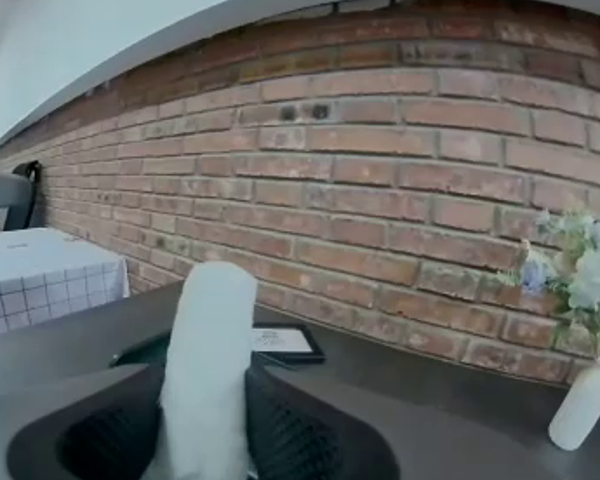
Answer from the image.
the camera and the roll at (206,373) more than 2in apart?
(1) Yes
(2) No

1

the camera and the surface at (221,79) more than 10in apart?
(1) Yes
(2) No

1

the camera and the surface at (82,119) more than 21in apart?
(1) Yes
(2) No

1

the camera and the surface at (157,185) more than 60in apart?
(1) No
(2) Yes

1

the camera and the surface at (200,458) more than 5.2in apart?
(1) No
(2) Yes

1

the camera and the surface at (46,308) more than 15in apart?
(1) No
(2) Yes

2

